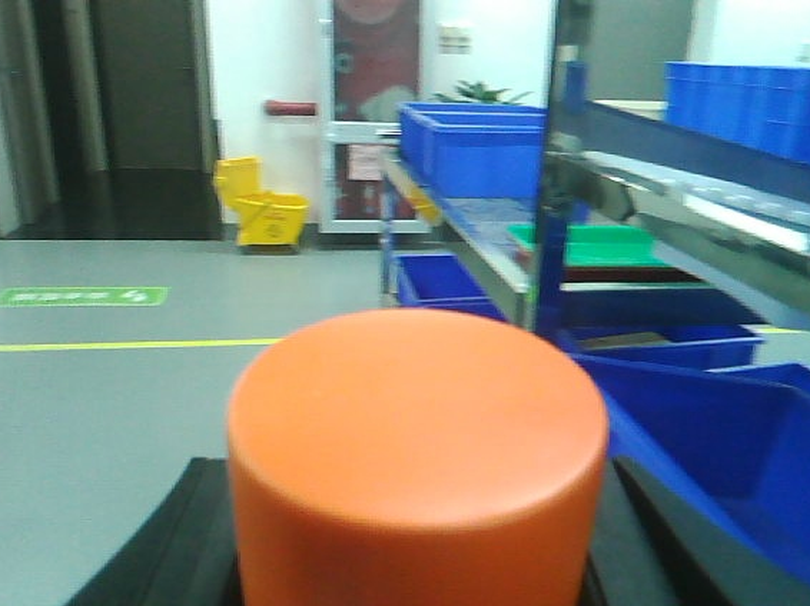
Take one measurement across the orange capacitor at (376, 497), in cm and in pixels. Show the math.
Actual span ~ 4.4 cm
Opposite edges: (232, 497), (598, 497)
Span in the image = 598 - 232 = 366 px
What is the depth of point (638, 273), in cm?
108.6
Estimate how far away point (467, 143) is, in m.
1.655
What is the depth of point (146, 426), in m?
2.336
